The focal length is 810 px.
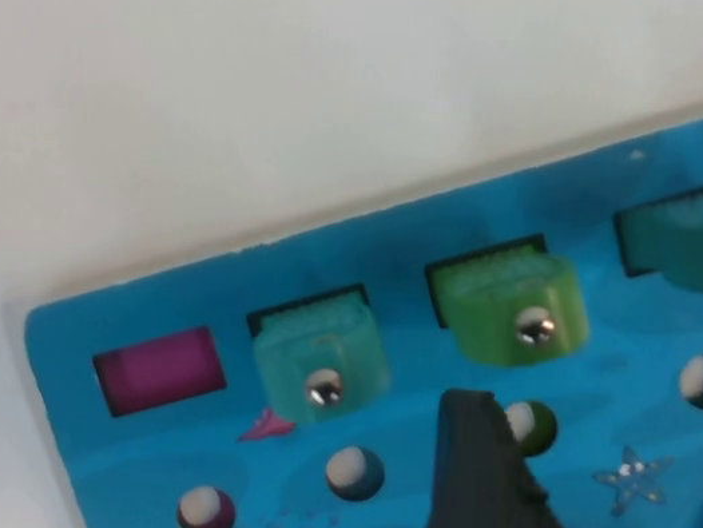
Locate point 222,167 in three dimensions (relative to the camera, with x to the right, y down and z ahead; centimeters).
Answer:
(-2.6, -2.0, 16.7)

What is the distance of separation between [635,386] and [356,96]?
0.08 meters

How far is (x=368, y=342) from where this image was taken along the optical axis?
138 mm

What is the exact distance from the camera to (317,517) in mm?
174

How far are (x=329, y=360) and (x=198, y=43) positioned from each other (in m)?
0.07

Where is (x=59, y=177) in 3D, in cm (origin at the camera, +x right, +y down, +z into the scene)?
(-6.0, -1.8, 16.7)

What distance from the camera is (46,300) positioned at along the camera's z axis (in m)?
0.17

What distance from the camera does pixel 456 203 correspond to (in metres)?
0.16

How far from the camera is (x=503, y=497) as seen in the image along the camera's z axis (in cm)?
8.1

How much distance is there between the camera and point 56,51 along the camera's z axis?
6.40 inches

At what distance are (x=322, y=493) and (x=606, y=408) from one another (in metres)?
0.06

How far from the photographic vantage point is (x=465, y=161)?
6.58 inches

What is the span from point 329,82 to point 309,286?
41mm

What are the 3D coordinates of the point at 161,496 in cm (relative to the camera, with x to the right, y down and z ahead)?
(-4.0, 4.9, 17.0)

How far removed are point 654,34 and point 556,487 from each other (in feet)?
0.31

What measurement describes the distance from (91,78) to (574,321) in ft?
0.34

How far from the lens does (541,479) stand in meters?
0.17

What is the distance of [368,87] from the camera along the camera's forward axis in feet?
0.54
